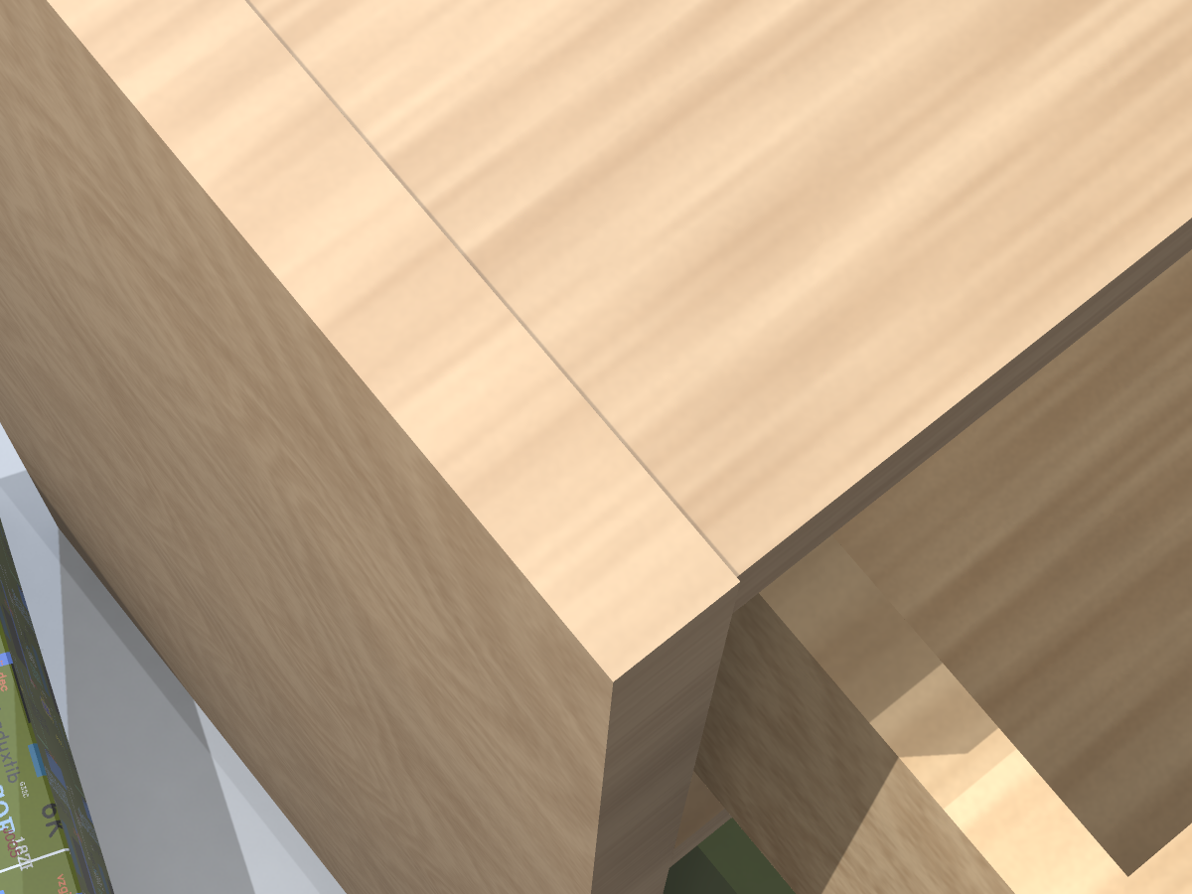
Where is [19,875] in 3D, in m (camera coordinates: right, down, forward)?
(-0.116, 0.086, 0.594)

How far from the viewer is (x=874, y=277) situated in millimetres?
220

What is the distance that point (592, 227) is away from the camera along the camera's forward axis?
0.725ft

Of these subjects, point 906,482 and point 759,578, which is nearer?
point 759,578

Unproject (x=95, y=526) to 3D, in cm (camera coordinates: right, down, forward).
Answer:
(-9.8, 1.6, 57.8)

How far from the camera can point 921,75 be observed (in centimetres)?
22.5

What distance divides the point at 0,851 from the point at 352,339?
1.317ft

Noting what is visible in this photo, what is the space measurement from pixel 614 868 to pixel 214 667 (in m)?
0.268

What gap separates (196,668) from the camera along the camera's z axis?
59.9 cm

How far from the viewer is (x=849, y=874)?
289 millimetres

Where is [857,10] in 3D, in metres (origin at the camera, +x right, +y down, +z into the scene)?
(0.020, -0.033, 0.227)

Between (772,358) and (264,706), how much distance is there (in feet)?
0.996

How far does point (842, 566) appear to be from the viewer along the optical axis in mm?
246

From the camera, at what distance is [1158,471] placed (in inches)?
13.06

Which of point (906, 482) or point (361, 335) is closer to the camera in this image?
point (361, 335)

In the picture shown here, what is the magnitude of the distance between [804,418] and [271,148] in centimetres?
4.5

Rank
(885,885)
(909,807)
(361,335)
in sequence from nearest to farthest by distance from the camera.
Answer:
(361,335), (909,807), (885,885)

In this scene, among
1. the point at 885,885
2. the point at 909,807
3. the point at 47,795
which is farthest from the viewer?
the point at 47,795

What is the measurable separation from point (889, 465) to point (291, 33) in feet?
0.184

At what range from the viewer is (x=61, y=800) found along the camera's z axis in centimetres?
61.4

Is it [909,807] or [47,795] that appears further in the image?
[47,795]

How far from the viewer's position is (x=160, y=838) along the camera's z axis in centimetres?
67.3
